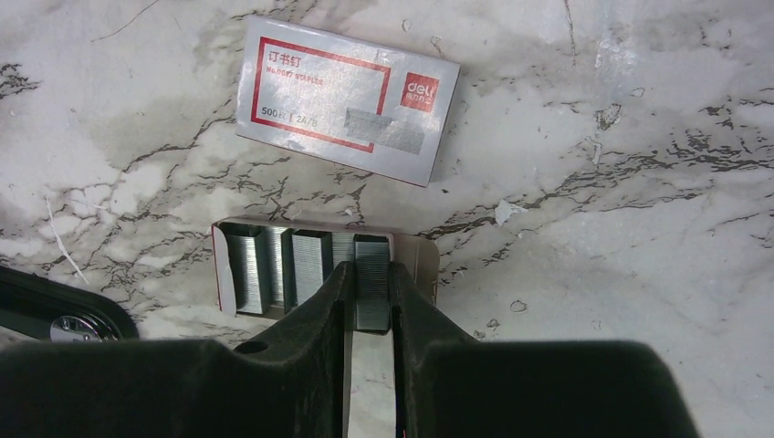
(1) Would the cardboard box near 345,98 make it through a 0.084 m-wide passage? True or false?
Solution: true
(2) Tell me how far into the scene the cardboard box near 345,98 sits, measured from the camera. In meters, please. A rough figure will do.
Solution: 0.13
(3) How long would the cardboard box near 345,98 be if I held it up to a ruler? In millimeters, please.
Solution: 67
